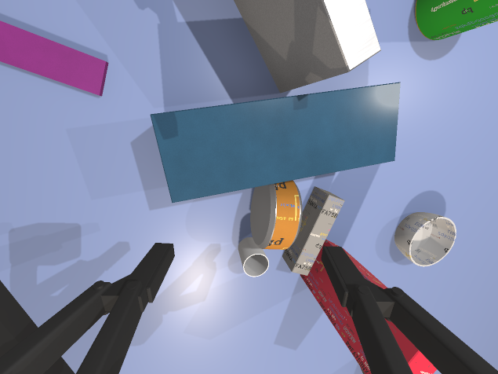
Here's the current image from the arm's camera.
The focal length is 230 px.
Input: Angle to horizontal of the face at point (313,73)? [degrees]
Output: 90°
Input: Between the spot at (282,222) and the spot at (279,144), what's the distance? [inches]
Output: 3 inches
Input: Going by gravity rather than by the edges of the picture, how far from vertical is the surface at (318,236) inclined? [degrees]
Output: 90°
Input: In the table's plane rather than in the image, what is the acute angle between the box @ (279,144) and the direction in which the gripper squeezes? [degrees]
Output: 8°
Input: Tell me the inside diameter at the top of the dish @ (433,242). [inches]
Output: 3 inches
